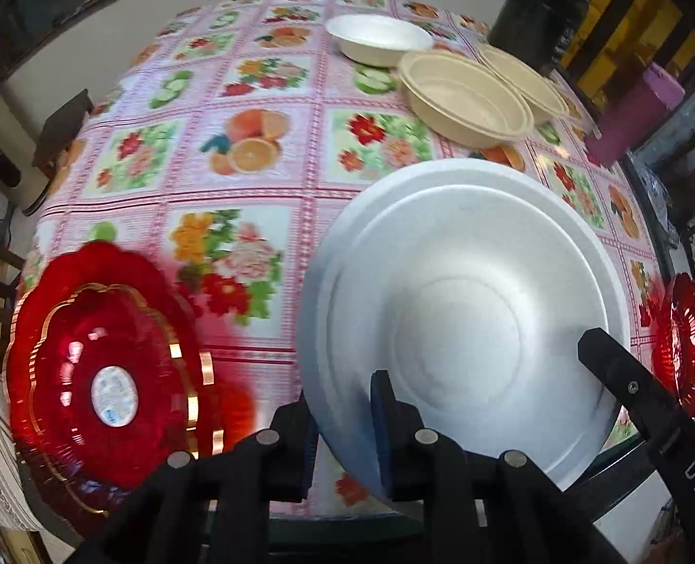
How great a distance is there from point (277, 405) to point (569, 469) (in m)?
0.167

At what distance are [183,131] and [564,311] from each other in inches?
13.66

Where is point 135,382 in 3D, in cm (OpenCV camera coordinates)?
(-14.5, 6.6, 15.5)

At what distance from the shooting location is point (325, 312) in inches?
4.20

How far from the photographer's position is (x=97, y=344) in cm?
15.4

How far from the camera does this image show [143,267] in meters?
0.146

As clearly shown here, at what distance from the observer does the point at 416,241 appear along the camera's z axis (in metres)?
0.138

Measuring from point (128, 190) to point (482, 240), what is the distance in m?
0.289

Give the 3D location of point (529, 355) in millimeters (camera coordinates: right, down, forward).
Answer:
(102, 39, 139)

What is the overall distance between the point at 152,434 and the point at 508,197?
0.251m

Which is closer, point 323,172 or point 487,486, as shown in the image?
point 487,486

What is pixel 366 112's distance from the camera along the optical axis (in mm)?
263

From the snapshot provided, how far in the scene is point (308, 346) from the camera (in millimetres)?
101

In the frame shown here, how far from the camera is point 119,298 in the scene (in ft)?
0.504

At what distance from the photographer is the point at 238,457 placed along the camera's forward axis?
6.5 cm

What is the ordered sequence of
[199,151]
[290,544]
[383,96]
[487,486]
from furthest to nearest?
1. [383,96]
2. [199,151]
3. [290,544]
4. [487,486]

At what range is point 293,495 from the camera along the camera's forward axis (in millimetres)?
62

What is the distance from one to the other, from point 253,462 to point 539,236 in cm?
15.7

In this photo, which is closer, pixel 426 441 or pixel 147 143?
pixel 426 441

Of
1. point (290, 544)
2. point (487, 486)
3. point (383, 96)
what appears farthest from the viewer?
point (383, 96)

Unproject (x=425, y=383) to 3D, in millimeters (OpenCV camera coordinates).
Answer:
(40, 51, 140)

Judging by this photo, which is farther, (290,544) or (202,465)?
(290,544)

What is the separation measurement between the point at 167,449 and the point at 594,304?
0.259 m
